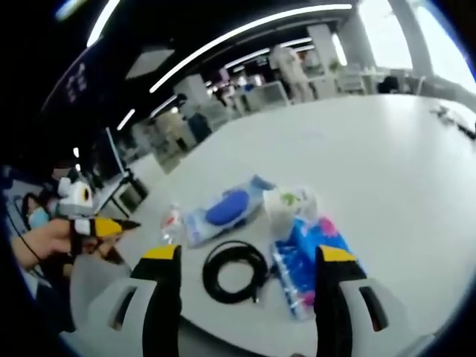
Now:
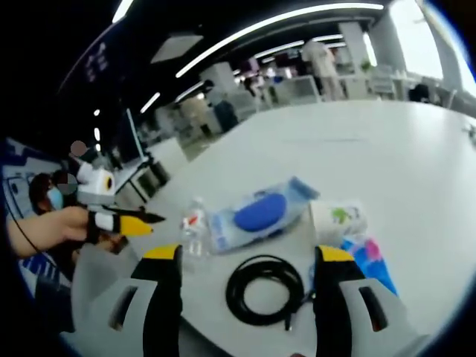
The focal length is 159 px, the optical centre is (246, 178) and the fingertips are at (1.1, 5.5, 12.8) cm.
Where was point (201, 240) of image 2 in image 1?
[178, 236]
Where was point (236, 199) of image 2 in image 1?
[207, 199]
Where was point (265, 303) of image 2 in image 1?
[235, 282]
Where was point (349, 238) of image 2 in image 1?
[301, 217]
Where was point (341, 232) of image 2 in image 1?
[292, 213]
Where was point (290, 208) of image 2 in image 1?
[252, 201]
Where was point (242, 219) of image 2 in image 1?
[212, 216]
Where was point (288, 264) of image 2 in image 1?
[252, 247]
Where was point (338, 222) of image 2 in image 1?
[287, 203]
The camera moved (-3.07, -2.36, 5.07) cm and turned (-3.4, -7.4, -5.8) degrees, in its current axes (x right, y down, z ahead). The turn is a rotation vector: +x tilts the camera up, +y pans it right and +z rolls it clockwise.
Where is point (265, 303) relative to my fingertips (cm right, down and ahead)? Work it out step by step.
Same point in image 1: (235, 282)
Lens distortion: too large to triangulate
Depth ≈ 16.4 cm
Right of the camera ≈ 2.7 cm
Down from the camera ≈ 17.0 cm
From the fingertips = (right, down, depth) - fingertips = (2.7, 17.0, 16.4) - (1.1, 5.5, 12.8) = (1.6, 11.5, 3.6) cm
Between the fingers? no
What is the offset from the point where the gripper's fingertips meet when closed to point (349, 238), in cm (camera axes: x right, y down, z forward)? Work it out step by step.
Same point in image 1: (301, 217)
Lens distortion: too large to triangulate
Depth ≈ 16.3 cm
Right of the camera ≈ 13.5 cm
Down from the camera ≈ 7.8 cm
From the fingertips = (right, down, depth) - fingertips = (13.5, 7.8, 16.3) - (1.1, 5.5, 12.8) = (12.4, 2.3, 3.5) cm
Between the fingers? no
